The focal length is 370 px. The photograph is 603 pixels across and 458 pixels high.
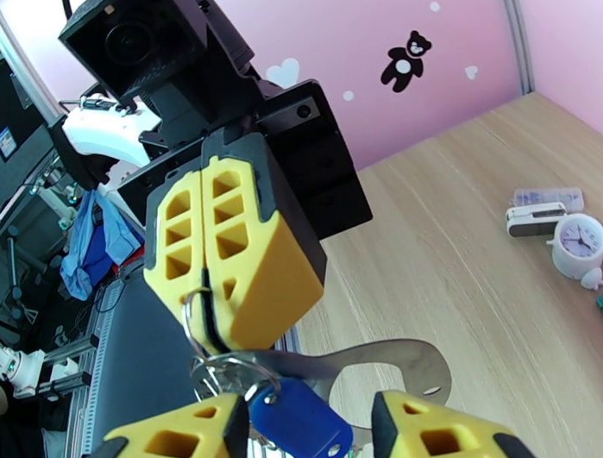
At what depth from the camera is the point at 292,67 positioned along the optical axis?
0.681m

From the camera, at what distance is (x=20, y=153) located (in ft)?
2.359

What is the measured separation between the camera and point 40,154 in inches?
29.97

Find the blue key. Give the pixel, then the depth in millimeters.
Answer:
(298, 423), 96 millimeters

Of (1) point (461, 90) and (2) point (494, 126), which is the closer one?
(2) point (494, 126)

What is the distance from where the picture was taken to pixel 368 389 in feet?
1.401

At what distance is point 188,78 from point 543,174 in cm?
61.4

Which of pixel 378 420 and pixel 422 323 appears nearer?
pixel 378 420

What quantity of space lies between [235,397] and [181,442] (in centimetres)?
1.9

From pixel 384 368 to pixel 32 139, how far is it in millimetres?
969

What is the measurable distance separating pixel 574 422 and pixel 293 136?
16.47 inches

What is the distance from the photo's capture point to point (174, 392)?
55.0cm

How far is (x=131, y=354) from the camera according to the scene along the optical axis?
663 millimetres

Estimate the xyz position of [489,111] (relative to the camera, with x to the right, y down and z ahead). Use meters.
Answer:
(0.427, -0.267, 0.711)

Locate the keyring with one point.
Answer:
[354, 361]

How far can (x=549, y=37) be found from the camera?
0.549 metres

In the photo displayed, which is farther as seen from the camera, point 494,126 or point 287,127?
point 494,126

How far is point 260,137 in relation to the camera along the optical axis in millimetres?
122

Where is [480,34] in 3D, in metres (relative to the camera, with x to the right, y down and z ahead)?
(0.408, -0.447, 0.659)
